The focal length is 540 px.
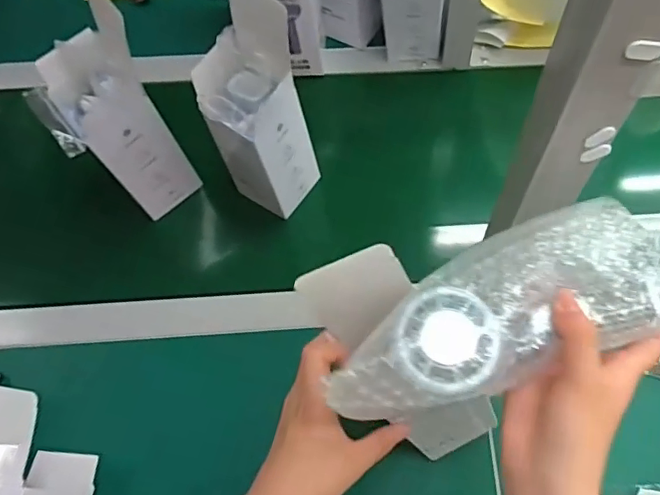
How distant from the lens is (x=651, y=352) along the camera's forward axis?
0.973 feet

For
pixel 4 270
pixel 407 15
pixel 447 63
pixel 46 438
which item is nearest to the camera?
pixel 46 438

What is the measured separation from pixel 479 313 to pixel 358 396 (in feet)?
0.259

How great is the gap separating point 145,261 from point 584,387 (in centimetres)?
88.4

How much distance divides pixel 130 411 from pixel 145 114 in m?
0.289

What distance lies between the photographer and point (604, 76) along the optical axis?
0.766ft

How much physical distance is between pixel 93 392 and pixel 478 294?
420mm

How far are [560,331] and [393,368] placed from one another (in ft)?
0.319

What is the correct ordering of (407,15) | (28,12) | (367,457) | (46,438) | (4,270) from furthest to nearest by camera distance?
1. (4,270)
2. (28,12)
3. (407,15)
4. (46,438)
5. (367,457)

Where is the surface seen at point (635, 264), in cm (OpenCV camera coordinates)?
(17.3, 1.0, 28.5)

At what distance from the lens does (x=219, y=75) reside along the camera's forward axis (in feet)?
1.679

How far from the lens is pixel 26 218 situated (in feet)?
3.139

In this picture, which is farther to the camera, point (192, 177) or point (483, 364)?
point (192, 177)

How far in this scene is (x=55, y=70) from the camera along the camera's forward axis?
20.61 inches

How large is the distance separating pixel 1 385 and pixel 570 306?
21.45 inches

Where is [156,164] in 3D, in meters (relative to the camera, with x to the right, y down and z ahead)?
(-0.180, -0.090, 0.595)

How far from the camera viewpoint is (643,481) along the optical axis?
18.54 inches

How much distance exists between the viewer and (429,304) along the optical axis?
29.3 cm

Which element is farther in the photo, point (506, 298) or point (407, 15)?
point (407, 15)

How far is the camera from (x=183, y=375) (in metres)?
0.586

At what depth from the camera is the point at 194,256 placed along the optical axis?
1.044 m

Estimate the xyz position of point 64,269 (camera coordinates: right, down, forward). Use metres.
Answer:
(-0.447, 0.034, 0.992)

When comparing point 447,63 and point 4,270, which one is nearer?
point 447,63
